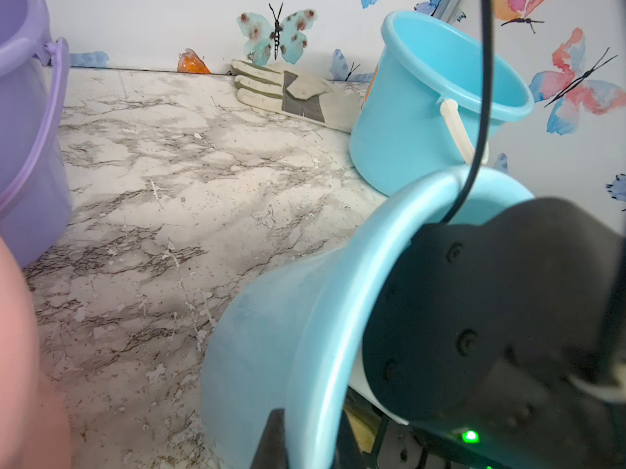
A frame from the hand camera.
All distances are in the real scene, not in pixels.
The distance from the spot at (561, 4) to the spot at (221, 48) is 58.0cm.
In the real scene, the spot at (398, 27) and the spot at (130, 256) are separated by 42.3cm, point to point.
Going straight from the spot at (419, 27) to the spot at (605, 93) covers 33.1cm.
